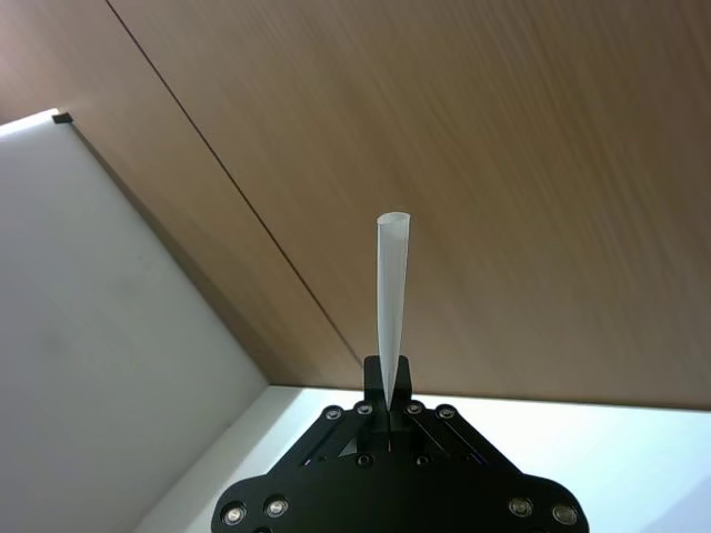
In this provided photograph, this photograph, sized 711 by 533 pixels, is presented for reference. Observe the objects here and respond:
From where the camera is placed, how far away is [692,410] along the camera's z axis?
39.3 centimetres

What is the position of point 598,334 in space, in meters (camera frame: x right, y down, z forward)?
(0.225, 0.064, 0.404)

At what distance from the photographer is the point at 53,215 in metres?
0.749

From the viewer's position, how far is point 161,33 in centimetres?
50.6

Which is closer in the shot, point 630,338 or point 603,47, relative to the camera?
point 603,47

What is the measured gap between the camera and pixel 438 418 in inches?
5.66

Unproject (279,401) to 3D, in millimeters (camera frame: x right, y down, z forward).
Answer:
(-156, 270, 873)

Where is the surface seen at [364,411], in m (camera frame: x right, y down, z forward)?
(0.002, 0.048, 0.145)

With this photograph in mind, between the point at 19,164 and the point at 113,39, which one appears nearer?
the point at 113,39

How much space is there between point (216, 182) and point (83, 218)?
32.9 cm

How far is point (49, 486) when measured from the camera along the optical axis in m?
0.706

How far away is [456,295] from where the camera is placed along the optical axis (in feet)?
1.582

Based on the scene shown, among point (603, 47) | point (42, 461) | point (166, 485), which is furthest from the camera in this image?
point (166, 485)

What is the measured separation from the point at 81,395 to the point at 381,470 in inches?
31.87

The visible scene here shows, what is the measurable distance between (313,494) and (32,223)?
2.714 ft

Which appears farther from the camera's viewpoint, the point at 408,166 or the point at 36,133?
the point at 36,133

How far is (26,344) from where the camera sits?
706mm

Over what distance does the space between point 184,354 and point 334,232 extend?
1.637 ft

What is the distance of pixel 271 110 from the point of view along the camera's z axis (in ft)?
1.567

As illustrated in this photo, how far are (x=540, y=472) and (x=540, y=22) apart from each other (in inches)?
15.38

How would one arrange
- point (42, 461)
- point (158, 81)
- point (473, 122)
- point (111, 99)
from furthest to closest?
point (42, 461)
point (111, 99)
point (158, 81)
point (473, 122)

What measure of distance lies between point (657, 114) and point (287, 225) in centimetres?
42.3

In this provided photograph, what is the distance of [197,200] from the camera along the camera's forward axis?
682 millimetres
